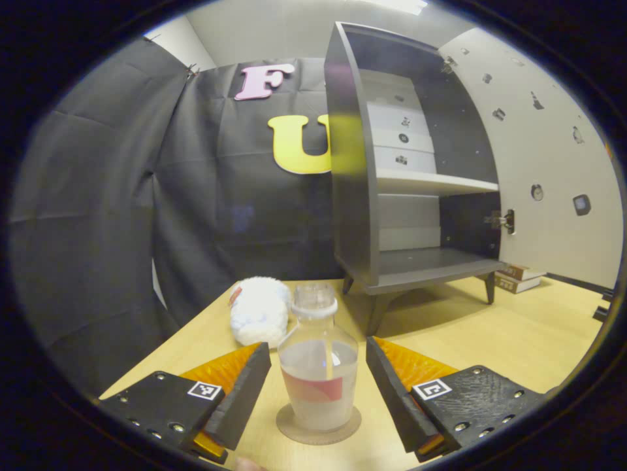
1. the spot at (191, 175) or the dark cabinet located at (384, 170) nearer to camera
The dark cabinet located at (384, 170) is closer to the camera.
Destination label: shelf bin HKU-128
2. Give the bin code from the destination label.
HKU-128
3. Give me the depth of the spot at (396, 288).
Around 33.7 centimetres.
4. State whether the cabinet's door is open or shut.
Open
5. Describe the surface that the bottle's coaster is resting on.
A light wooden tabletop
6. Give me the depth of the spot located at (258, 310).
34.5 centimetres, roughly.
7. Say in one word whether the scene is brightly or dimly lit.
Brightly
8. How far does the dark cabinet located at (384, 170) sit from the spot located at (258, 310)?
Best guess: 35.7 centimetres.
